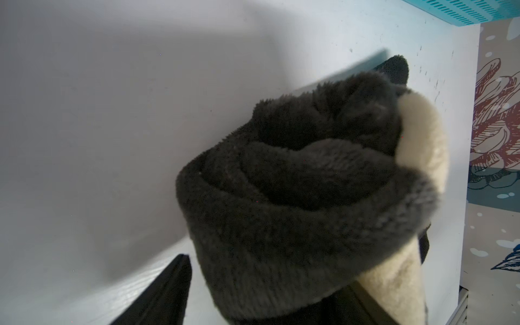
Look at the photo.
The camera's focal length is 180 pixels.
Measured at the fingertips, my distance to the teal basket @ x=463, y=12 is 0.368m.
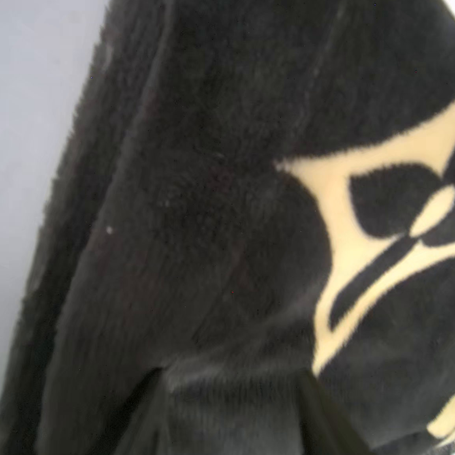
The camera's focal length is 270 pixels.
Measured at the fingertips, my distance to the plush @ x=319, y=204 is 0.070m.
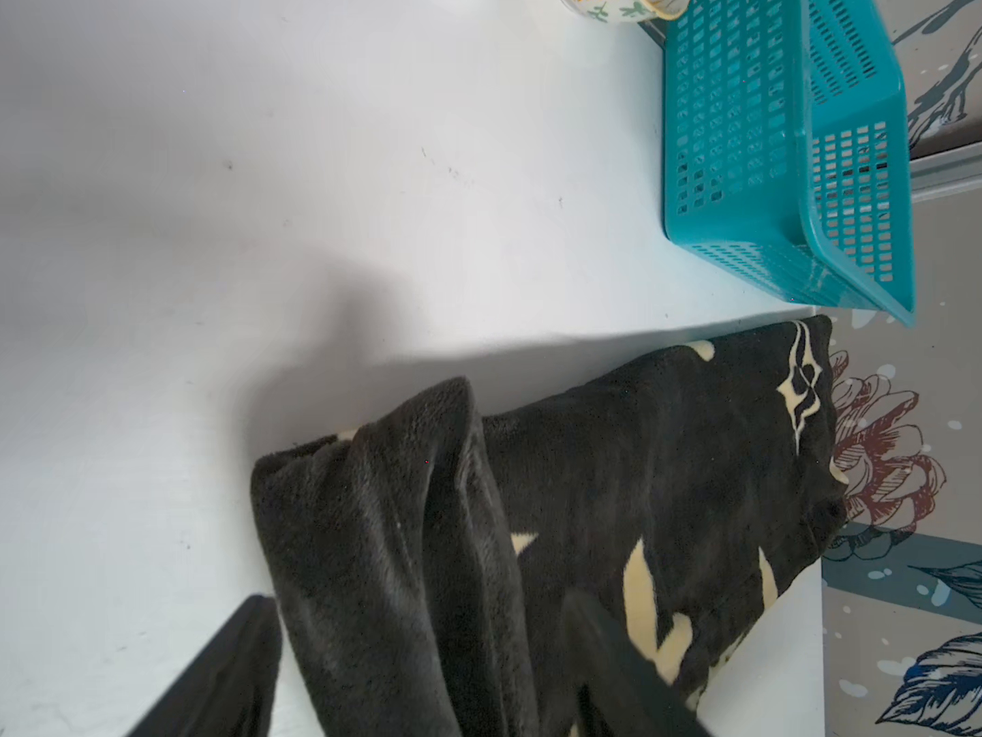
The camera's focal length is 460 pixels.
Measured at the fingertips, my distance to the cloth @ x=672, y=538 is 0.299m.
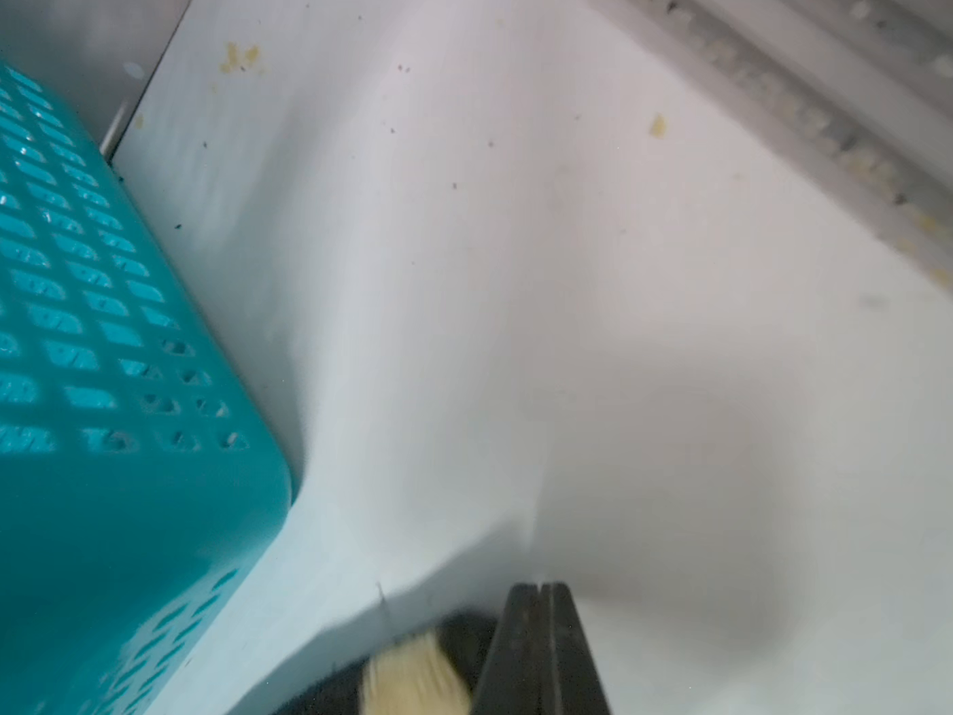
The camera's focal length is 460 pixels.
Measured at the fingertips, my distance to the teal basket @ x=86, y=474 is 0.087m.
